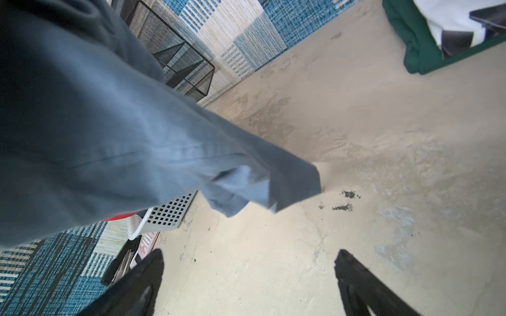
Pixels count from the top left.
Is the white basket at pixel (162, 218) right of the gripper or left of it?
left

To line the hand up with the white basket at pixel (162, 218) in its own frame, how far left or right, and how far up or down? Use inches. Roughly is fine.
9 inches to the left, 10 inches down

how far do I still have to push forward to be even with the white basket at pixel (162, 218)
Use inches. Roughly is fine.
approximately 11 inches

